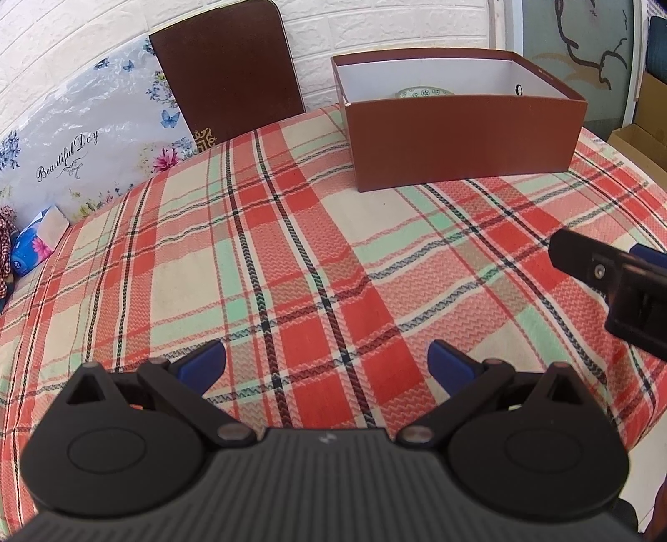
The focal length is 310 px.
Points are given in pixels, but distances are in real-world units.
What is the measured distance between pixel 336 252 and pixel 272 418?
147 mm

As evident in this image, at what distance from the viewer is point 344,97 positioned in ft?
0.814

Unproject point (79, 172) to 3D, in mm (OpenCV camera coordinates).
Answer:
(-451, -179, 420)

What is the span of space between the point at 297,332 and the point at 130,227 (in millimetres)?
309

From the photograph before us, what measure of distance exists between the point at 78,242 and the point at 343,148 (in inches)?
17.70

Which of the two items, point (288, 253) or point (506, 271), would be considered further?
point (288, 253)

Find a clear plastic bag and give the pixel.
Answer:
(84, 141)

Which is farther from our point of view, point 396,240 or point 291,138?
point 291,138

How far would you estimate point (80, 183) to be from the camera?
43.2 centimetres

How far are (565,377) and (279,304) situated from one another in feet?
0.680

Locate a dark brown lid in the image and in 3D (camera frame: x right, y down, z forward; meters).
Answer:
(227, 79), at (-0.160, -0.313, 0.425)

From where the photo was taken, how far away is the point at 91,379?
7.2 cm

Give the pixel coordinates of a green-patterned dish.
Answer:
(423, 93)

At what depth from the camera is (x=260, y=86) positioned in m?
0.452

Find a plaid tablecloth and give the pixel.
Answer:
[291, 259]

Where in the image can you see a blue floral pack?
[35,242]

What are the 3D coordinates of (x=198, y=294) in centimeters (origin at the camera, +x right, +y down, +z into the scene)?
(-11.6, 2.3, 27.0)

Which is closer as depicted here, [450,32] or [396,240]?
[396,240]

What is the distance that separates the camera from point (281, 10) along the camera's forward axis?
383 millimetres

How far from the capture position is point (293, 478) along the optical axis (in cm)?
4.7

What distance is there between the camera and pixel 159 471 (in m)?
0.044

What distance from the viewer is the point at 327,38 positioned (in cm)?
44.1

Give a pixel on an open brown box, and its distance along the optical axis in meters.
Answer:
[463,141], 0.267 meters
